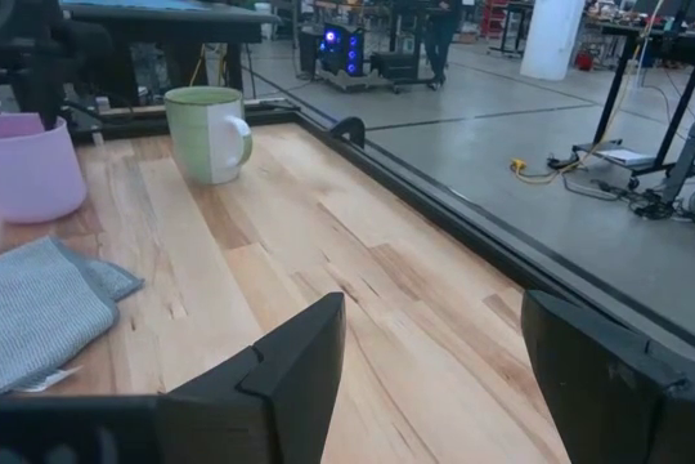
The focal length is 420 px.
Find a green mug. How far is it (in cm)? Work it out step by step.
Position in the image: (210, 133)
Edges: (201, 86), (220, 182)
Span in the image = √((220 - 201)² + (182 - 86)²) = 98 px
True span ≈ 11.9 cm
Depth = focal length × true span / span in the image = 420 × 11.9 / 98 = 51.0 cm
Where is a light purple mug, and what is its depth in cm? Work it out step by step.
Position in the image: (34, 187)
Edges: (33, 114), (33, 222)
Span in the image = 222 - 114 = 108 px
True span ≈ 10.7 cm
Depth = focal length × true span / span in the image = 420 × 10.7 / 108 = 41.6 cm
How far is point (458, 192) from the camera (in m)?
2.667
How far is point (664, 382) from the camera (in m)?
0.060
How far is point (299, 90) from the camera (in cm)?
468.8
